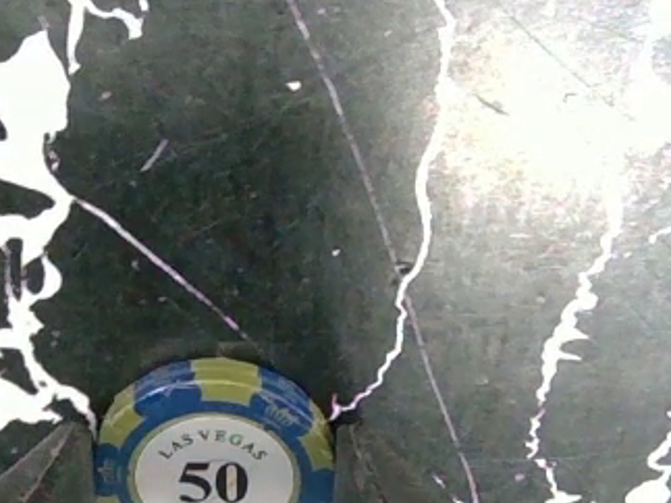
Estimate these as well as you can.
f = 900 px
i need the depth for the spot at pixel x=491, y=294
Its depth is about 13.9 centimeters.
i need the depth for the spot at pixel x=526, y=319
Its depth is about 14.1 centimeters.
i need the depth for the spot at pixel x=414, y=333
Its depth is about 14.2 centimeters.
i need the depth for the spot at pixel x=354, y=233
Its depth is about 13.4 centimeters.
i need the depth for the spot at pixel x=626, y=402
Its depth is about 14.9 centimeters.
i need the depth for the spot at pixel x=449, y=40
Its depth is about 12.3 centimeters.
